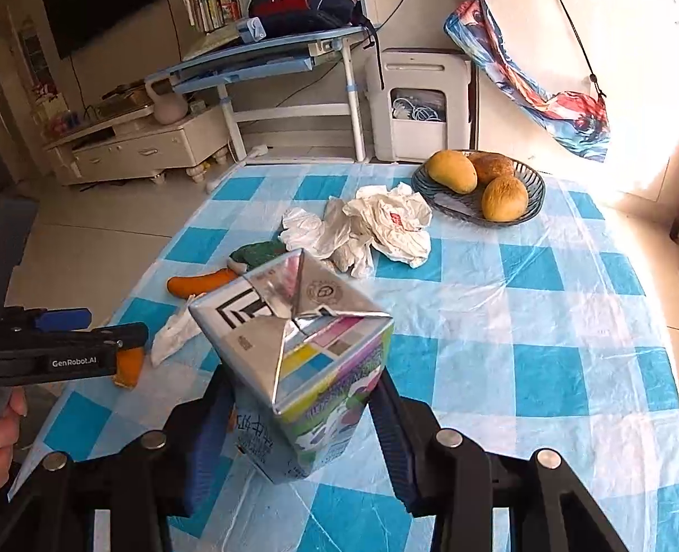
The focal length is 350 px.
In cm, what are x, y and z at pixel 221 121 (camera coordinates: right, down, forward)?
(-54.3, -74.4, 146.0)

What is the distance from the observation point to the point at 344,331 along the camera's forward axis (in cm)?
9.1

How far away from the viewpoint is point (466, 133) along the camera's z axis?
1.079 m

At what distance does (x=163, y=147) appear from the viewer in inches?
54.39

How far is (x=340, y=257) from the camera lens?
0.932ft

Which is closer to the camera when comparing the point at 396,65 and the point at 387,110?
the point at 396,65

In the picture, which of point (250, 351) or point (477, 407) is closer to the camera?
point (250, 351)

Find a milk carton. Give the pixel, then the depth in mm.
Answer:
[301, 339], 89 mm

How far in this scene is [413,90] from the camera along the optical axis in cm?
106.1

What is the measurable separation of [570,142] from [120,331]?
1.232m

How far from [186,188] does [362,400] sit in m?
1.611

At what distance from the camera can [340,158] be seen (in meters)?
1.414

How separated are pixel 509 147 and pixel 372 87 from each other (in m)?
0.517

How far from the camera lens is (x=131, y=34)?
134.8 centimetres

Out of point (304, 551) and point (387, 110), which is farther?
point (387, 110)

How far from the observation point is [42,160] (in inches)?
100.47

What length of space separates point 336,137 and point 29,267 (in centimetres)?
169.5

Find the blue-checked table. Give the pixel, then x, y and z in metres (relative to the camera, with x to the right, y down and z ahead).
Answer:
[554,362], at (0.151, 0.057, 0.201)

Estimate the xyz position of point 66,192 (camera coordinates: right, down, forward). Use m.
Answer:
(-2.020, -0.663, 1.940)
